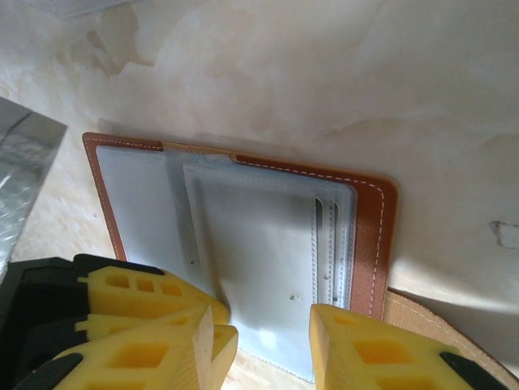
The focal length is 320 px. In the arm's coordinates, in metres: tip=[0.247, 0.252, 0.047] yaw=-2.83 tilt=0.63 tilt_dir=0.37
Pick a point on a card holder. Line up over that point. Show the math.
Card holder: pixel (242, 235)
Going straight down, the gripper lands at: (312, 263)
Error right in the image ≈ -0.030 m
Error up in the image ≈ 0.002 m
Image right, in the arm's axes = (cos(yaw), sin(yaw)) = (cos(-2.83), sin(-2.83)) = (-0.952, -0.307)
Image up, in the arm's axes = (-sin(yaw), cos(yaw)) = (0.307, -0.952)
Move = error right × image right + error up × image up = -0.030 × (-0.952, -0.307) + 0.002 × (0.307, -0.952) = (0.029, 0.007) m
New position = tip + move = (0.247, 0.252) + (0.029, 0.007) = (0.276, 0.259) m
Length of the move = √(0.029² + 0.007²) = 0.030 m
Lined up before moving (within 0.02 m)? 0.030 ≥ 0.02, so no
